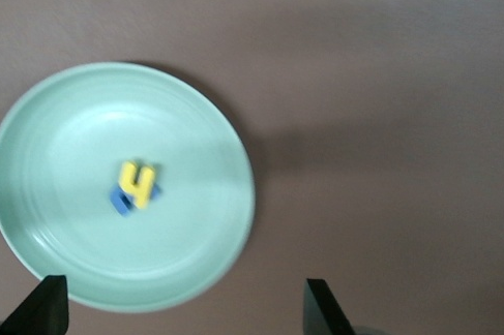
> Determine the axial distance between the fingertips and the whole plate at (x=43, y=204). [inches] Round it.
about 6 inches
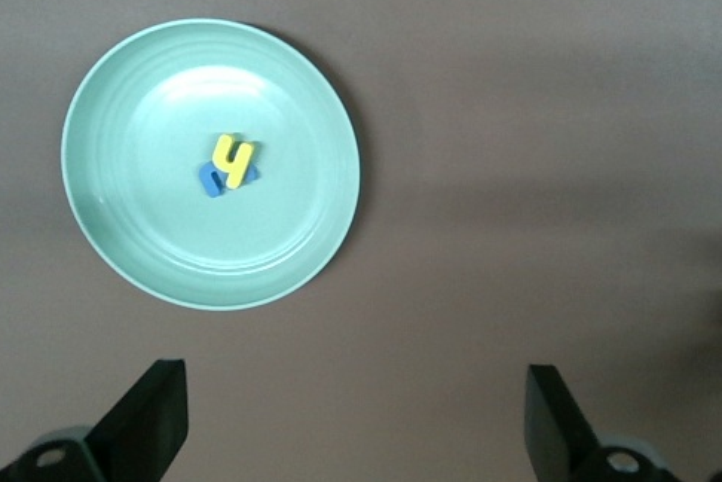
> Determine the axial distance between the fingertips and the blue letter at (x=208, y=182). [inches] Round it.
about 9 inches
